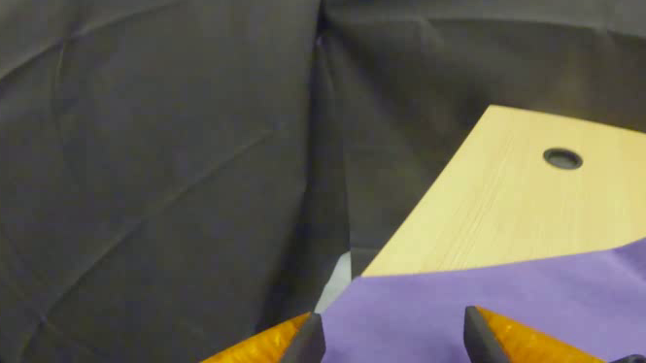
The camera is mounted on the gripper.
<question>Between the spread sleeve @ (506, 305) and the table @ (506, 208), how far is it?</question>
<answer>0.145 metres</answer>
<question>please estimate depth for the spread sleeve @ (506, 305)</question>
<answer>0.187 metres</answer>
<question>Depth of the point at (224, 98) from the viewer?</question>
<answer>0.665 metres</answer>
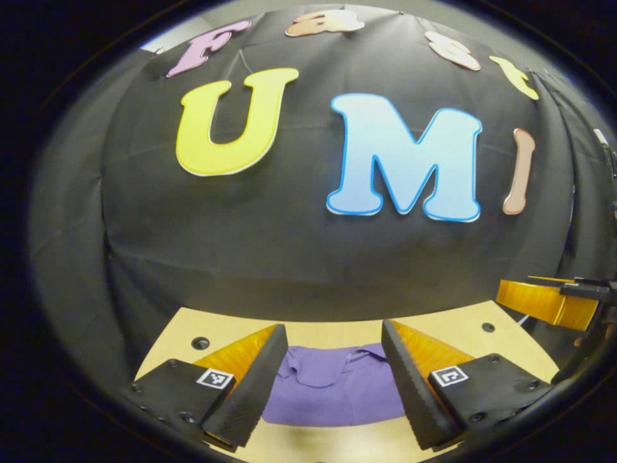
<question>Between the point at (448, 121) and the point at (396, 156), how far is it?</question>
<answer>0.197 metres</answer>
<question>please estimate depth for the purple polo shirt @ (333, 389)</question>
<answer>0.319 metres</answer>
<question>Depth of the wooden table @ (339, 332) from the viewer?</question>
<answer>0.518 metres</answer>
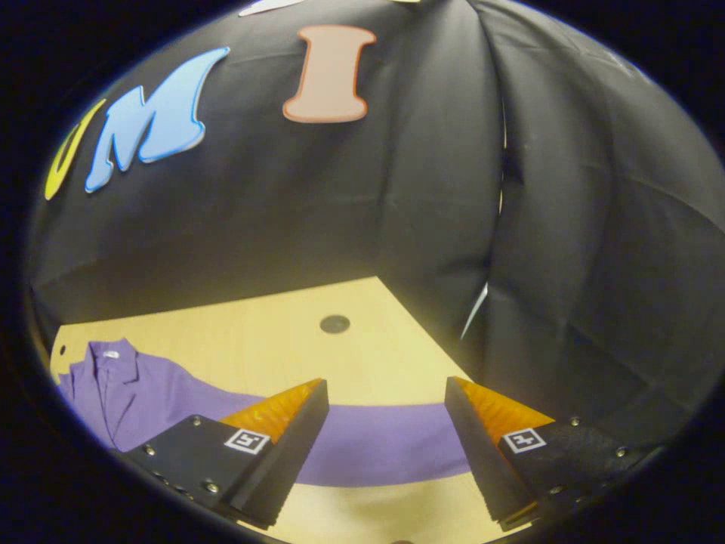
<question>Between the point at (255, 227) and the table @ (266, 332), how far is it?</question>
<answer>0.257 metres</answer>
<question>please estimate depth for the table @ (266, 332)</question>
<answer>0.350 metres</answer>
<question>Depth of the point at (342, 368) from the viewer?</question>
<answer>0.283 metres</answer>
